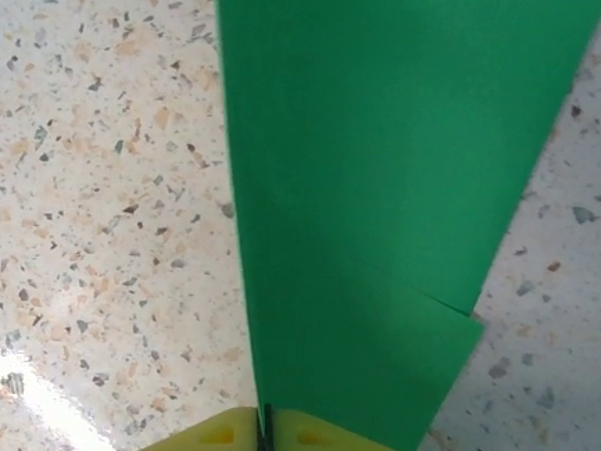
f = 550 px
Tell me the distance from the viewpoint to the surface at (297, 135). 119 mm
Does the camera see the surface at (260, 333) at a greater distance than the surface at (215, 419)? yes
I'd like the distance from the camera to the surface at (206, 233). 118 mm
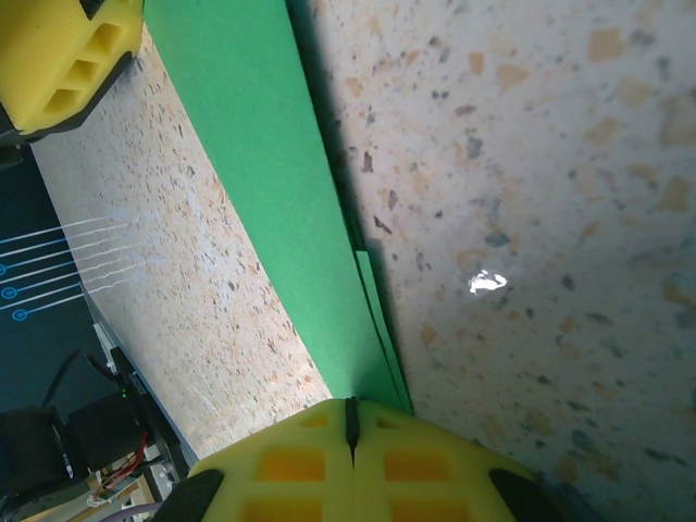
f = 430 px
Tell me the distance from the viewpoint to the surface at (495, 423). 65 mm
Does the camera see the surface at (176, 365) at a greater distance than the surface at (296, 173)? yes
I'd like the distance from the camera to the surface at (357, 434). 72 mm
